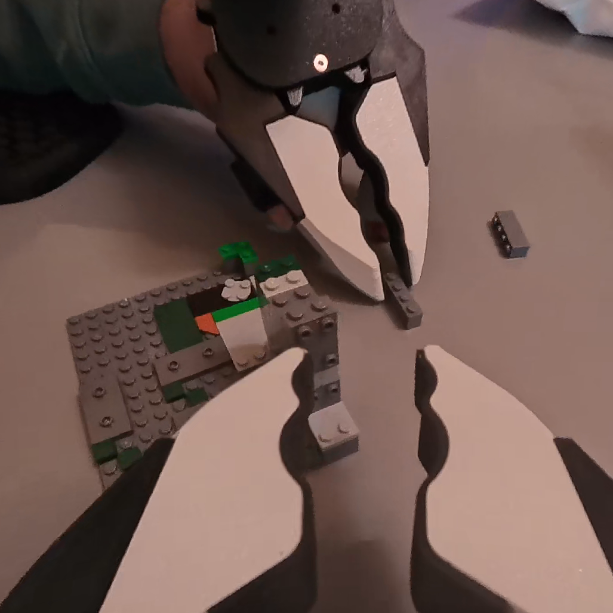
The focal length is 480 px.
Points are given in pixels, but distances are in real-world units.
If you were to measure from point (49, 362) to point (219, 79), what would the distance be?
0.489 feet

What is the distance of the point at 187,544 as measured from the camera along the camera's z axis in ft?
0.231

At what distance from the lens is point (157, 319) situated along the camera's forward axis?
9.70 inches

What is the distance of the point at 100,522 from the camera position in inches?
2.99

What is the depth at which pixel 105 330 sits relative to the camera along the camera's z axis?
24.7cm

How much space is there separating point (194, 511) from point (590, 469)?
6.9 centimetres

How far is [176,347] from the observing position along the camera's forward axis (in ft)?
0.764

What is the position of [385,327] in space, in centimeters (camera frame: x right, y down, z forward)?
(4.0, 1.2, 23.7)

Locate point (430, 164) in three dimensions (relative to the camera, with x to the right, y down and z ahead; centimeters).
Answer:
(8.4, -9.1, 33.1)

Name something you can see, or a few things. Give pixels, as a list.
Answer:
- tower [319, 356]

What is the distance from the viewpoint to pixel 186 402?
0.212 m

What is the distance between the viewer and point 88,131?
362 millimetres

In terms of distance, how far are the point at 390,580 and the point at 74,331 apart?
18.8 cm

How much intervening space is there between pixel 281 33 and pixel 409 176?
0.257 ft

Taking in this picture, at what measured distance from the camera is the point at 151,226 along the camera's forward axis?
1.012ft
